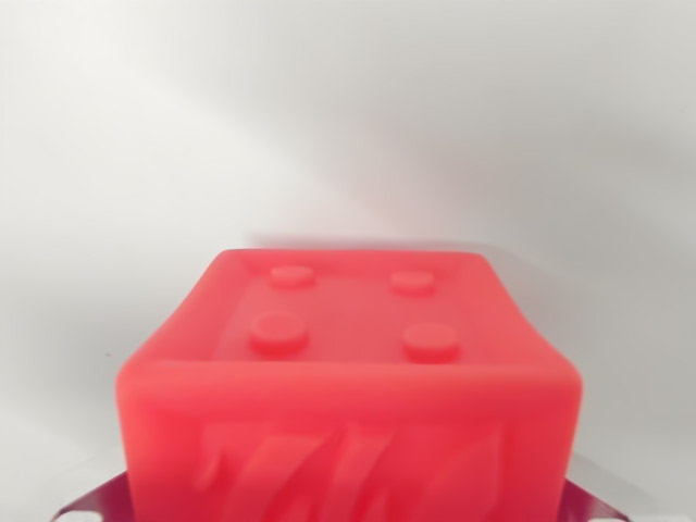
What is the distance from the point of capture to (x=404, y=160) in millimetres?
122

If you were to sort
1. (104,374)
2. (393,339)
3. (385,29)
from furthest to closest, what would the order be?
1. (104,374)
2. (385,29)
3. (393,339)

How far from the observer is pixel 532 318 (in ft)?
0.432

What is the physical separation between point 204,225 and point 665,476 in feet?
0.432

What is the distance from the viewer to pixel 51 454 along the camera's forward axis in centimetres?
14.3

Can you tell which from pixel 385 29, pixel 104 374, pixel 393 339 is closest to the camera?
pixel 393 339

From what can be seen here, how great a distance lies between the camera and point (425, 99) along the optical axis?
0.119 meters

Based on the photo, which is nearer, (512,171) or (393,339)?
(393,339)

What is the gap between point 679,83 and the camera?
117 mm

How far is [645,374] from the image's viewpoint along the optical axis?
135 millimetres

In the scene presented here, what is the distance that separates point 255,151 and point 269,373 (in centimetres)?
6.9

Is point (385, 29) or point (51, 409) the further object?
point (51, 409)

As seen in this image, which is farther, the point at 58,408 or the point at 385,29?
the point at 58,408

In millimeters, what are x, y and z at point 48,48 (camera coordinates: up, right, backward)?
(45, -65, -117)

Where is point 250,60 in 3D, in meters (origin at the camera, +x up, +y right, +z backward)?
(0.043, -0.022, -0.117)

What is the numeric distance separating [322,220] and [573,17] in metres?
0.067

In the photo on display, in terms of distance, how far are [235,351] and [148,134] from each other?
0.233ft

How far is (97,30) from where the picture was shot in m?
0.116

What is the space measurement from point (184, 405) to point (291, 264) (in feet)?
0.127

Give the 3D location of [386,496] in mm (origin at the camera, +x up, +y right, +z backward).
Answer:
(-30, 4, -72)

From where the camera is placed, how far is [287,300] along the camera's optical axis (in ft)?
0.283

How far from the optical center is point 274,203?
12.5 centimetres

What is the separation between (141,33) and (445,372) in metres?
0.097
